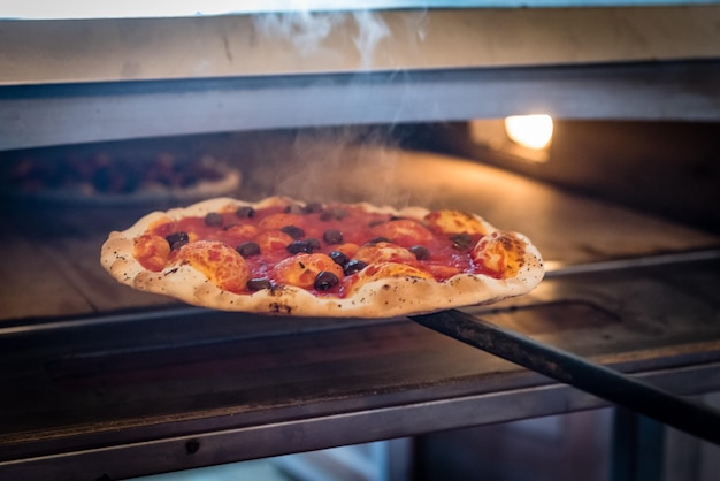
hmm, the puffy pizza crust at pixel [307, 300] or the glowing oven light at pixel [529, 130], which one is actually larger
puffy pizza crust
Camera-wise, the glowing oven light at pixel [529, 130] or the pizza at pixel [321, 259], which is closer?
pizza
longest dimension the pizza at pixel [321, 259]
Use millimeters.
316
